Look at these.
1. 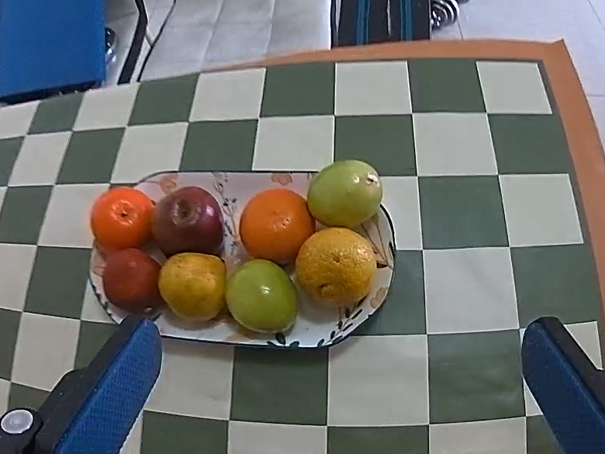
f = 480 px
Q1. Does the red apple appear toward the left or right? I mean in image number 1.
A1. Left

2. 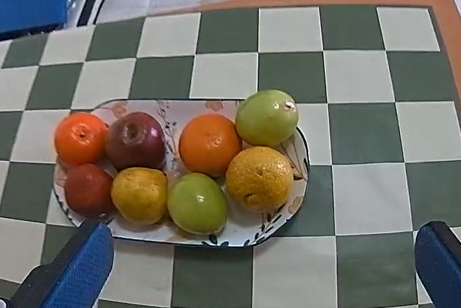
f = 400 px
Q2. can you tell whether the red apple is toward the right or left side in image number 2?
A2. Left

